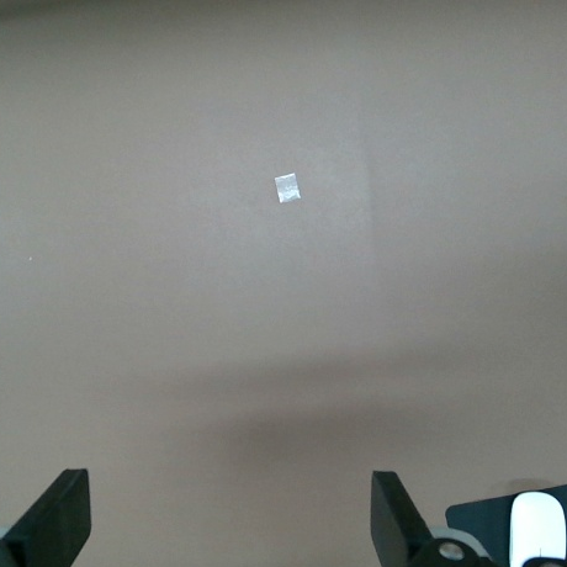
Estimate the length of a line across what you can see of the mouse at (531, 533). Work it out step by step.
Actual size ≈ 6.0 cm
Edges: (509, 533), (566, 533)
Size in the image = 566 − 509 = 57 px
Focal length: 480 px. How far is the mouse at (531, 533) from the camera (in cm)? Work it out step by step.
Depth = focal length × actual size / size in the image = 480 × 6.0 / 57 = 50.5 cm
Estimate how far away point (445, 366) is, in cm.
54.8
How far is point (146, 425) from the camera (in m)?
0.59
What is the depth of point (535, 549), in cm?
53.2
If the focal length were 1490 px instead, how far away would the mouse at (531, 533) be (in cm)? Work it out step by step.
Depth = focal length × actual size / size in the image = 1490 × 6.0 / 57 = 156.8 cm
